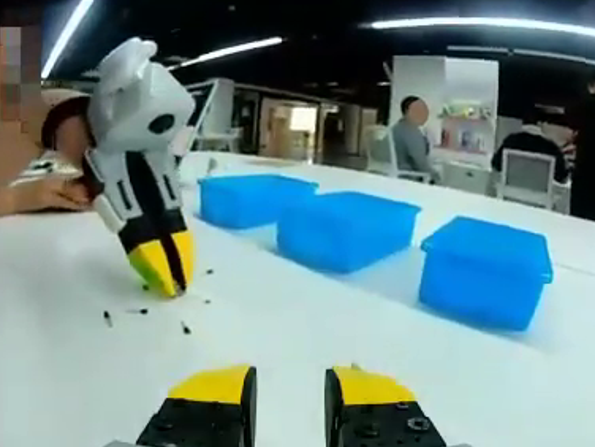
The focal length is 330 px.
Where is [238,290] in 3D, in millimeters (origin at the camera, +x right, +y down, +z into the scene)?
(-51, 58, 282)

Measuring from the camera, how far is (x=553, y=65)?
3343 mm

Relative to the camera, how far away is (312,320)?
0.244 metres

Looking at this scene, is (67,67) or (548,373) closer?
(548,373)

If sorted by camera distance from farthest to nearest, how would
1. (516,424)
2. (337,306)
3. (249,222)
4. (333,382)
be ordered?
(249,222) → (337,306) → (516,424) → (333,382)

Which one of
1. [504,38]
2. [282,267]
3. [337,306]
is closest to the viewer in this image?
[337,306]

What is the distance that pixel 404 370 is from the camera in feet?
0.621

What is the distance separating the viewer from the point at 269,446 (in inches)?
5.11

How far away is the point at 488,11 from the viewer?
103.06 inches

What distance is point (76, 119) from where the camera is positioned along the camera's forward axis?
0.227m

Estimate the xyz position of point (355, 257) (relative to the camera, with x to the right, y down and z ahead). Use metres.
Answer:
(0.059, 0.035, 0.335)

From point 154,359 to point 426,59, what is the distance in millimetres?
4938

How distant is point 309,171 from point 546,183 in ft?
6.577

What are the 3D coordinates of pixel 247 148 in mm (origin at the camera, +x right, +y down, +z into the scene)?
(-763, -1153, 5001)

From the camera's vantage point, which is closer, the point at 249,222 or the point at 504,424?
the point at 504,424

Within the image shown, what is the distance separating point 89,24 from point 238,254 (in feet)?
17.050

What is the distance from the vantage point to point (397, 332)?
233 millimetres

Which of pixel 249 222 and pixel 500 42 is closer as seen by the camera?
pixel 249 222

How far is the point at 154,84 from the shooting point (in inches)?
8.44

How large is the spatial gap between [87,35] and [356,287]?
5.605 metres

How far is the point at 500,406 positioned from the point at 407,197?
0.706m

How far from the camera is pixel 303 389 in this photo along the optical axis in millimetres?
171

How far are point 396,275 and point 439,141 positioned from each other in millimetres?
3895
